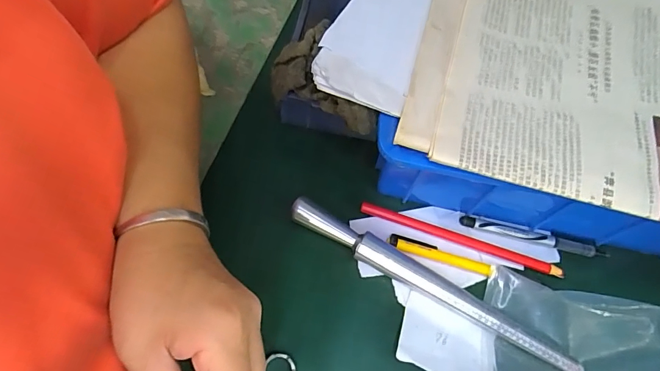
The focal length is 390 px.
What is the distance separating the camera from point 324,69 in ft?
0.90

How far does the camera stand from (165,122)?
247mm

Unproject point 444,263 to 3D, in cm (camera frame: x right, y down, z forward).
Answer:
(9.2, 6.3, 31.8)

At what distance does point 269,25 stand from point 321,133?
134.5 cm

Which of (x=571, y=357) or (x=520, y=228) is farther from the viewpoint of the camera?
(x=520, y=228)

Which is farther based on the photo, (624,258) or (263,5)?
(263,5)

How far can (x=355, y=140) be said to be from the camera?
0.36m

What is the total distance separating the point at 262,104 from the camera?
1.165 feet

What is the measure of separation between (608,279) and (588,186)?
5.02 inches

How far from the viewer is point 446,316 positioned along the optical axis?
30.5 centimetres

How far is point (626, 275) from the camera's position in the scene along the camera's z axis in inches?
12.49

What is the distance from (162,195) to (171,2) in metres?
0.14

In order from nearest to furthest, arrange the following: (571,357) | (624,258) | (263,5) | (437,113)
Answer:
(437,113) → (571,357) → (624,258) → (263,5)

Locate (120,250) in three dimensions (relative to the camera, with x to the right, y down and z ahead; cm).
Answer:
(-11.1, 3.4, 20.8)

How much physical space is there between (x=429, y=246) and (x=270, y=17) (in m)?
1.43

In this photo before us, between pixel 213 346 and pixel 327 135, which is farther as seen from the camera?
pixel 327 135

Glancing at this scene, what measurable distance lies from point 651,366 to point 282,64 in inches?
14.13

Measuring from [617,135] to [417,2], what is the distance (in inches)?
6.79

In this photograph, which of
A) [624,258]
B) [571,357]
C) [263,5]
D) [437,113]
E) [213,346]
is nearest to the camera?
[213,346]

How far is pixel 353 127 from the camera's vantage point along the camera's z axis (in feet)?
0.95

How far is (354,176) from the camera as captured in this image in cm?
35.7

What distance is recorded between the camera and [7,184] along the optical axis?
0.496ft

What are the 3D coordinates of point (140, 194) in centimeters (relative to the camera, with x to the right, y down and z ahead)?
(-10.6, 0.5, 21.9)
